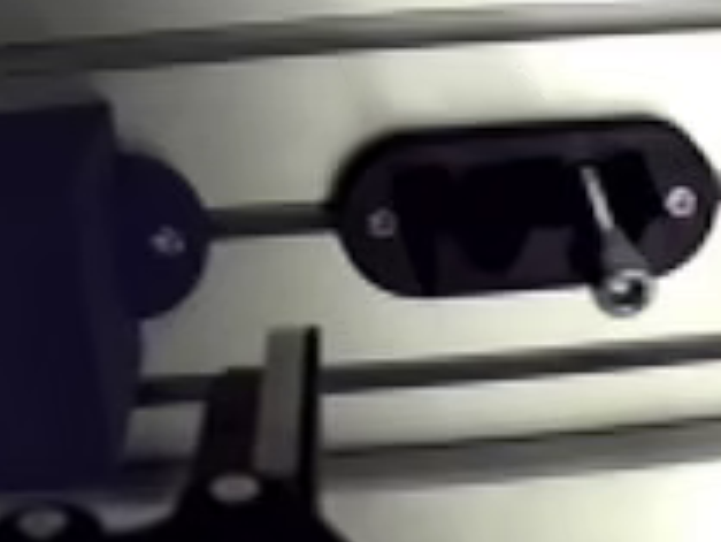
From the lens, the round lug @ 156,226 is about 14 in away.
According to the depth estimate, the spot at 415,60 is 14 in from the camera.
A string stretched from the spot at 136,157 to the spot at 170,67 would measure 1 in.
